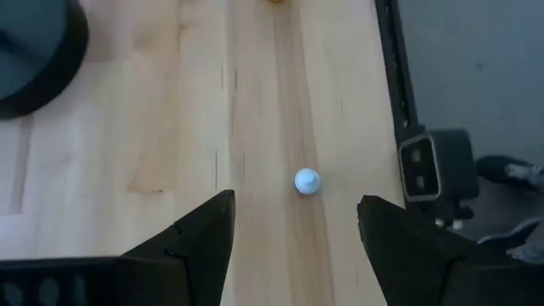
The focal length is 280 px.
can u tell if the black frame rail is left or right of gripper Answer: right
I need the distance between the fingertips and the white-capped vial. A rough figure will do. Answer: approximately 8 cm
What is the up/down distance the TCP must travel in the tool frame to align with the black frame rail? A rough figure will do. Answer: up: 4 cm
